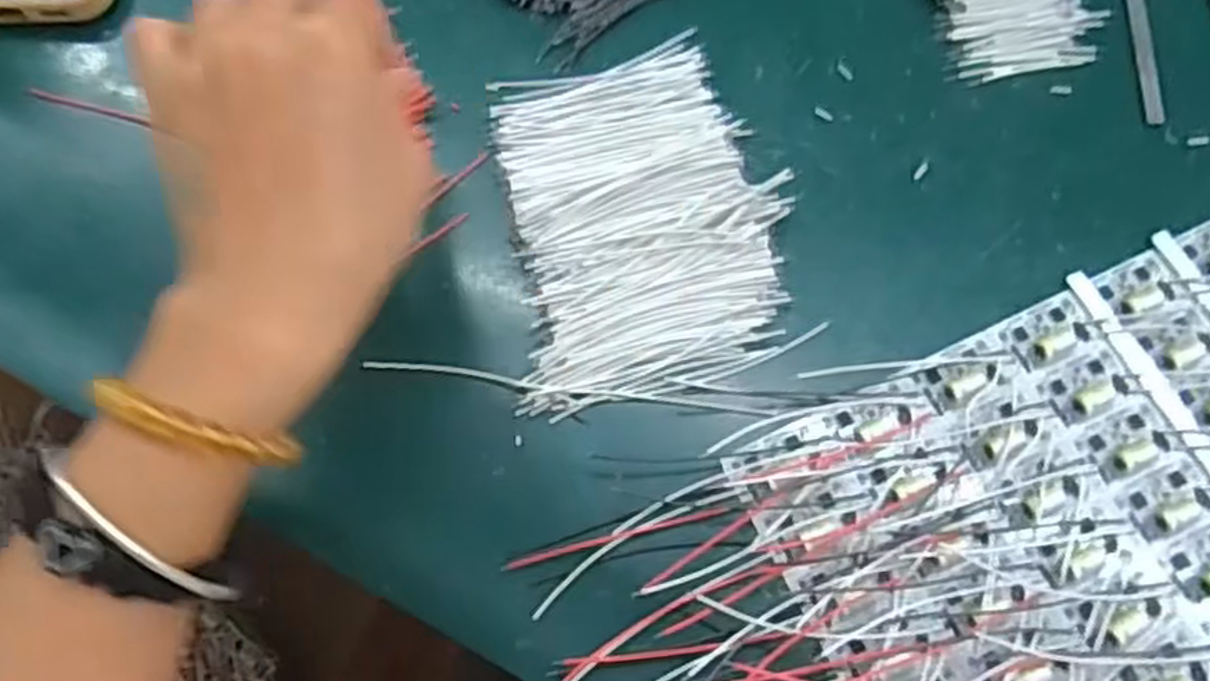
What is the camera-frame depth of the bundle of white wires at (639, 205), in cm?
34.0
